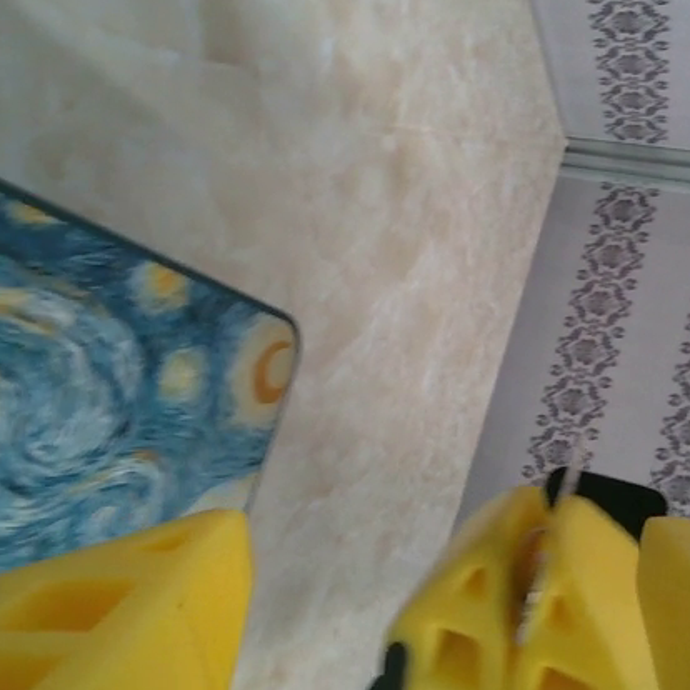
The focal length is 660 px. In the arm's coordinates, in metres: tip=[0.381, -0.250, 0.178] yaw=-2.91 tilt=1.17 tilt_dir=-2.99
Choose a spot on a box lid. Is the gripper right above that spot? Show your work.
Box lid: pixel (69, 384)
Where the gripper would land: (20, 393)
Offset right in the image ≈ 0.009 m
Offset up in the image ≈ -0.004 m
Image right, in the arm's axes = (cos(yaw), sin(yaw)) = (cos(-2.91), sin(-2.91)) = (-0.973, -0.230)
Image up, in the arm's axes = (-sin(yaw), cos(yaw)) = (0.230, -0.973)
Move = offset right × image right + offset up × image up = 0.009 × (-0.973, -0.230) + (-0.004) × (0.230, -0.973) = (-0.010, 0.002) m
Target = tip + move = (0.381, -0.250) + (-0.010, 0.002) = (0.371, -0.248) m
Distance to move = √((-0.010)² + 0.002²) = 0.010 m
Lined up (within 0.02 m)? 0.010 < 0.02, so yes
